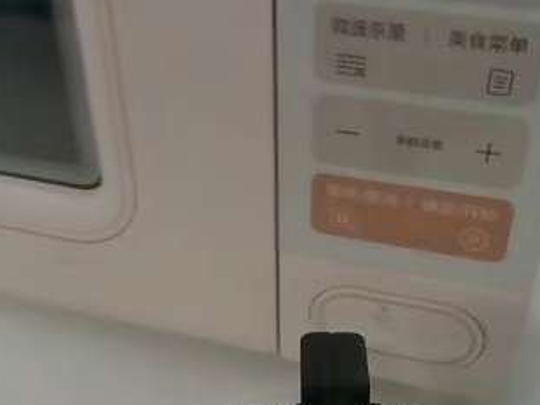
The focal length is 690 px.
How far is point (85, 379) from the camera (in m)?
0.263
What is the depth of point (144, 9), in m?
0.196
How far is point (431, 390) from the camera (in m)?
0.260
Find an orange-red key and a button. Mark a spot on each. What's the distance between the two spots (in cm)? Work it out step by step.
Orange-red key: pixel (414, 212), depth ≈ 20.5 cm
Button: pixel (398, 325), depth ≈ 23.1 cm
Gap in the image plane ≈ 4.2 cm
Depth gap = 23.1 − 20.5 = 2.6 cm
Total distance = √(gap in the image plane² + depth gap²) = √(4.2² + 2.6²) = 4.9 cm
